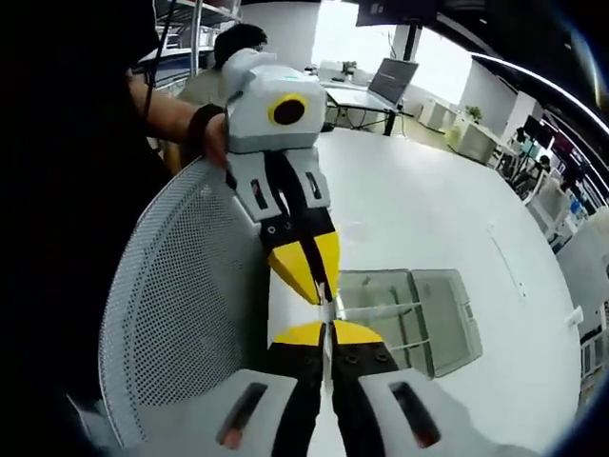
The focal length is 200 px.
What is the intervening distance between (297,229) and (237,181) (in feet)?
0.188

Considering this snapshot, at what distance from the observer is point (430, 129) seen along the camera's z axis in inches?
143.34

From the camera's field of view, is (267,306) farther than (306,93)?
Yes

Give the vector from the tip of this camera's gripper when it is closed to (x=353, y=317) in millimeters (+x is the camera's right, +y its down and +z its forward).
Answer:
(33, 61, 121)

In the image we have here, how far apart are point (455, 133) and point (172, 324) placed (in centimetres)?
446.9

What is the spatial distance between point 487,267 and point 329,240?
44.4 centimetres

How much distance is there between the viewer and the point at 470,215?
0.466 metres

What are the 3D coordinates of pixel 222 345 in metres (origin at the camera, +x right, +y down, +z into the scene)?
(-0.117, 0.137, 0.190)

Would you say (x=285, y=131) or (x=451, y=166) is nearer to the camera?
(x=285, y=131)

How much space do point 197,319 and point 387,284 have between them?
263 mm

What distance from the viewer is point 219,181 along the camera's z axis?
0.786 feet

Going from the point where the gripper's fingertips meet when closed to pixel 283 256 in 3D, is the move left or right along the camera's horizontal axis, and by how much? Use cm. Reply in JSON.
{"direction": "left", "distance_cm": 3.6}

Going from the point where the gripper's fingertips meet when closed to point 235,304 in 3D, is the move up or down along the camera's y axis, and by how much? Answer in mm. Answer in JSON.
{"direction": "down", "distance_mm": 41}

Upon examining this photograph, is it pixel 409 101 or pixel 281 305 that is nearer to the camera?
pixel 281 305

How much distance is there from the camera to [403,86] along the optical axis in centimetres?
60.7

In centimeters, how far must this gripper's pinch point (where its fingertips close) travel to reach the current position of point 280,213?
7.8

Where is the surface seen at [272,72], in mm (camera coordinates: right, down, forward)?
(-33, -107, 102)

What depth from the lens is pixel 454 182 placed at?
0.581 m

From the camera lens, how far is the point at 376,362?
0.209 feet

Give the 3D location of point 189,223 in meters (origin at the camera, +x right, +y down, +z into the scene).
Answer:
(-0.149, -0.008, 0.194)

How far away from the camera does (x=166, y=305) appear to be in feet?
0.471

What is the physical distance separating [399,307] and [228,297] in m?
0.215

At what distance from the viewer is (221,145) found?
167mm

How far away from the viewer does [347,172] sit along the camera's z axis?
19.45 inches

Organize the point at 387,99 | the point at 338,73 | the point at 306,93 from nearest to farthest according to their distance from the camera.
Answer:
the point at 306,93
the point at 387,99
the point at 338,73

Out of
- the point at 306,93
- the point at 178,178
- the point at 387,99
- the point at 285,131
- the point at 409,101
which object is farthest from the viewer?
the point at 409,101

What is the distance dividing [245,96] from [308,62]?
14.772 feet
